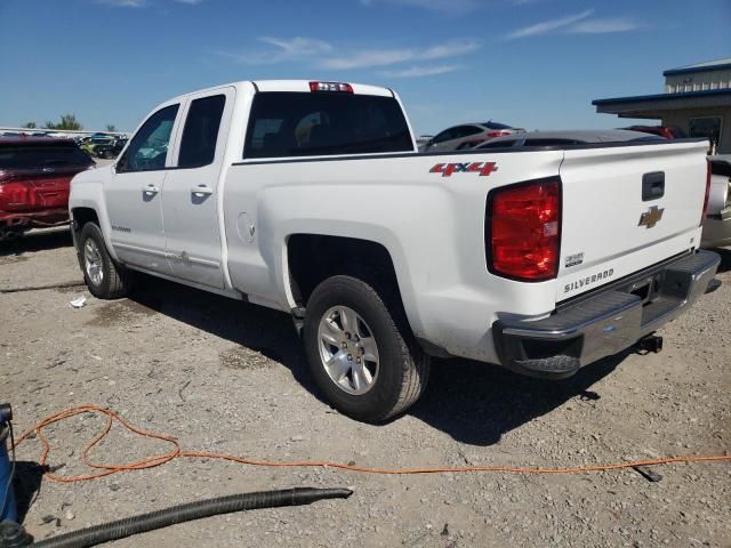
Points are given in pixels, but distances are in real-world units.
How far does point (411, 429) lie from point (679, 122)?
1780cm

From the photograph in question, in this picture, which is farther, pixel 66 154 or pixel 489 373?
pixel 66 154

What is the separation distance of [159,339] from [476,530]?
135 inches

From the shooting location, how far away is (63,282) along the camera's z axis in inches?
292

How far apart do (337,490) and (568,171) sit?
179 cm

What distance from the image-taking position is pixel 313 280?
12.9 ft

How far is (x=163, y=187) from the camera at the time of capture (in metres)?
4.74

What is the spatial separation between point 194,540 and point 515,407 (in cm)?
204

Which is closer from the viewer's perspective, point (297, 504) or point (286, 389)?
point (297, 504)

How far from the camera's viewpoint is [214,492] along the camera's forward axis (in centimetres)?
294

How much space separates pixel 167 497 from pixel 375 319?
134 centimetres

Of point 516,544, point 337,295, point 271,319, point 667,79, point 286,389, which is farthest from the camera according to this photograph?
point 667,79

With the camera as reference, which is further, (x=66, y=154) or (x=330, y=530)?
(x=66, y=154)

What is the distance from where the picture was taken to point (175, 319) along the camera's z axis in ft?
18.8

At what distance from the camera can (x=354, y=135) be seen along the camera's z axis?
15.8ft

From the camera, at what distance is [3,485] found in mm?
2508

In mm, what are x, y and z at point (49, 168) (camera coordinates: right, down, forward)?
(-4696, -1571, 8992)

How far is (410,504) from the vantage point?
282 centimetres

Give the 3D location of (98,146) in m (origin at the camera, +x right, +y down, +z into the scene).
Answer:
(-16.46, -7.86, 37.31)

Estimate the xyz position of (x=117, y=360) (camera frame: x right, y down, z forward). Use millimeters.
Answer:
(-1923, 667, 4680)

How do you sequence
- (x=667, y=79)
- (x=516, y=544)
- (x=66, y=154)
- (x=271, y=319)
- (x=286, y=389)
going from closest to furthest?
(x=516, y=544) < (x=286, y=389) < (x=271, y=319) < (x=66, y=154) < (x=667, y=79)

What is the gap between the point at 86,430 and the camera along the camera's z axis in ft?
11.7

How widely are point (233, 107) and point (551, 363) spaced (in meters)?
2.78
